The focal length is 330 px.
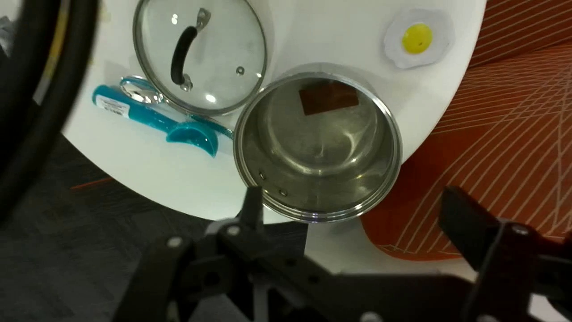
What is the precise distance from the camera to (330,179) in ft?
1.474

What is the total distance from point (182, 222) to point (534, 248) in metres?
1.579

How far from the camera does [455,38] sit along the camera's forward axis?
36.5 centimetres

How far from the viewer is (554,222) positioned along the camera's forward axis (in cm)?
37.7

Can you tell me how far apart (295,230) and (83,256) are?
1189mm

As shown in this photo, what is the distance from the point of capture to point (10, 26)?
1.405 ft

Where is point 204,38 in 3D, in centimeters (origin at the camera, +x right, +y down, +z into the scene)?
(-10.4, -15.2, 40.3)

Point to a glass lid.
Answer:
(201, 53)

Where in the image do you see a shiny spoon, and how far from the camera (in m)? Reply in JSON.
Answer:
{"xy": [140, 91], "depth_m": 0.436}

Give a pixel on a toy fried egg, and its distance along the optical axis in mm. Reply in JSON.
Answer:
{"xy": [418, 39], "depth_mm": 363}

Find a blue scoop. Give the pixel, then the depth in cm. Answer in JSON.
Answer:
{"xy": [147, 117], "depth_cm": 44.4}

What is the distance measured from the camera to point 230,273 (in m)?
0.115

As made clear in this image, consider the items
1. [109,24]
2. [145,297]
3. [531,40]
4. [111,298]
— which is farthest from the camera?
[111,298]

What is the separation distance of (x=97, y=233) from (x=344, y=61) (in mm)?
1711

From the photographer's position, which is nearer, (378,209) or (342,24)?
(342,24)

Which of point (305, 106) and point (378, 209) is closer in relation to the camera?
point (305, 106)

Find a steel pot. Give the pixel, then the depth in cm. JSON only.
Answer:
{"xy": [318, 147], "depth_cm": 45.1}

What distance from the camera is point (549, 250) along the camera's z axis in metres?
0.111

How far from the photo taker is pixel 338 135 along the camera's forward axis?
0.439 m

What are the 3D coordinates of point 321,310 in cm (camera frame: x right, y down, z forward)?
(0.7, 3.3, 7.3)

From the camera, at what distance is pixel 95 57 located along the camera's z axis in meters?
0.439

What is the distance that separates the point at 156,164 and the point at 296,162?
22.1 cm
